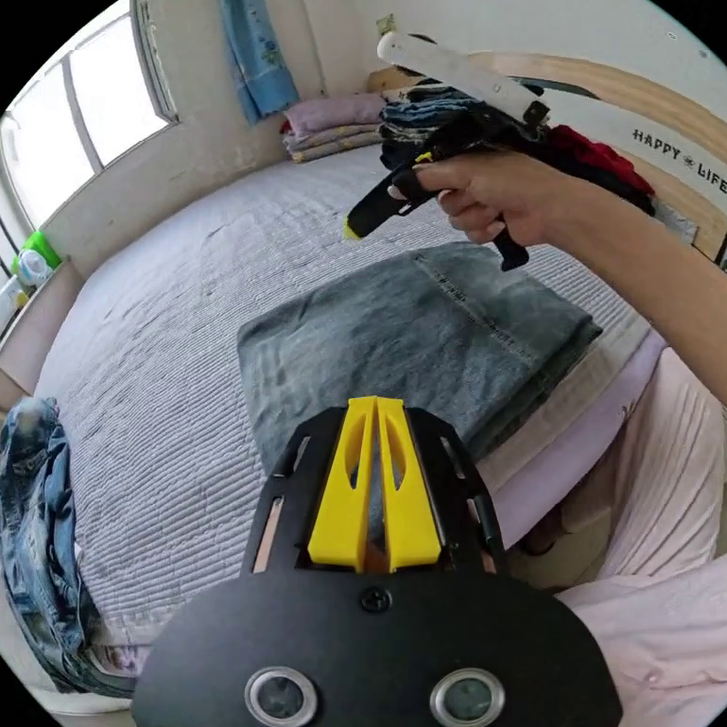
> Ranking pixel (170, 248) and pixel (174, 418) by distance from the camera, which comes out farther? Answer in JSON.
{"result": "pixel (170, 248)"}
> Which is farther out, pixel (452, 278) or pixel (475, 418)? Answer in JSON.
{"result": "pixel (452, 278)"}
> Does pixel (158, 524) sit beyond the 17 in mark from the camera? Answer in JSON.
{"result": false}
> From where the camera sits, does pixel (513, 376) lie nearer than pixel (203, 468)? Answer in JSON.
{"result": true}
